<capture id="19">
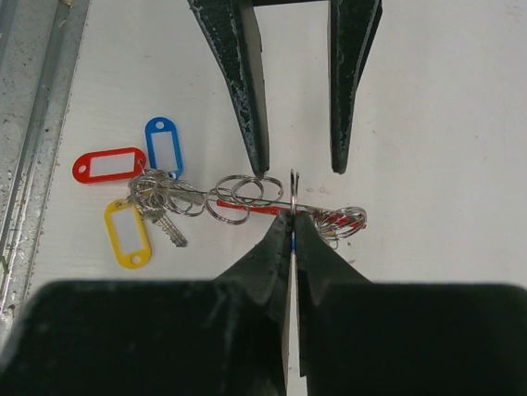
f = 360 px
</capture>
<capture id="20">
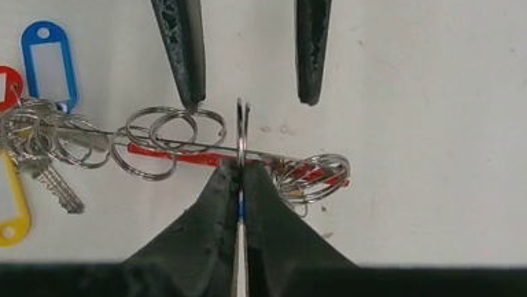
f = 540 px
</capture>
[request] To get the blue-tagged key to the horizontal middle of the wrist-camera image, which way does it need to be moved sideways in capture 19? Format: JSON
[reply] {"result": "right"}
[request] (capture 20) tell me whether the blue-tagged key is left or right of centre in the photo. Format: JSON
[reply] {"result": "left"}
